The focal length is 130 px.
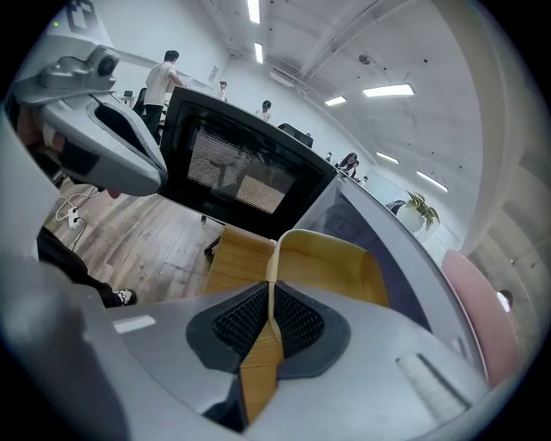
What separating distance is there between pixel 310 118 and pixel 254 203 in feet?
17.221

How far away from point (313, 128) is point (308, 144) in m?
4.231

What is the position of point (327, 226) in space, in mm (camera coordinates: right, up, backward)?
(146, -21, -337)

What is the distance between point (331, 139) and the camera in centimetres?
426.4

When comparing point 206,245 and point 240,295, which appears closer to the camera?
point 240,295

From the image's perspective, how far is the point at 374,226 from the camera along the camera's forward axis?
0.141m

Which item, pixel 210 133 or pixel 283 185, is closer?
pixel 210 133

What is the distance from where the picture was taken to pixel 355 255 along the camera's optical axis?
0.157 meters

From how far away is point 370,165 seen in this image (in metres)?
4.636

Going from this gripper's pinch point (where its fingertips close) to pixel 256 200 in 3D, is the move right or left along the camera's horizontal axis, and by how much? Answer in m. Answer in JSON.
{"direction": "left", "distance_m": 0.033}

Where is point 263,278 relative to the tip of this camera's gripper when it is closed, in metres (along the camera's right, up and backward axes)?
(-0.017, -0.079, -0.161)

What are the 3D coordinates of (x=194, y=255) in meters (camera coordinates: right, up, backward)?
(-0.643, -0.300, -0.931)

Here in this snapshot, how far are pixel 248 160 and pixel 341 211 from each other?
9.70 inches

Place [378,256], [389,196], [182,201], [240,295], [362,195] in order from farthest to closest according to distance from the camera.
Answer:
[389,196] > [378,256] > [182,201] > [362,195] > [240,295]

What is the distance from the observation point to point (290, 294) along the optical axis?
0.277 ft

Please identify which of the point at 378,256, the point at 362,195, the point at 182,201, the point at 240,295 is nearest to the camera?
the point at 240,295

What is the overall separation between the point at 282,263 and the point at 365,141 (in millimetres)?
6279

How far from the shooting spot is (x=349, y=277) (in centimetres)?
15.9

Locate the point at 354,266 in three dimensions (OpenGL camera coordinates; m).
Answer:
(0.114, -0.069, -0.161)

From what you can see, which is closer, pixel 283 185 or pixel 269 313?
pixel 269 313

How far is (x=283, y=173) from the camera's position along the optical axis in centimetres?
25.1

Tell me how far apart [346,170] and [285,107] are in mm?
3371

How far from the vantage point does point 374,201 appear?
0.492ft

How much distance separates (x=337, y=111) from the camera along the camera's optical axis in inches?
142.76

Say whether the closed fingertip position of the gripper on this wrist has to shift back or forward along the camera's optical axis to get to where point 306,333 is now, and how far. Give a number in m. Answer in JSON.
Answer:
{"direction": "back", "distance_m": 0.045}

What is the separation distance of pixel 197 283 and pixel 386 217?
3.468ft

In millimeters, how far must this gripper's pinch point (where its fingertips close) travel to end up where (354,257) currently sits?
128
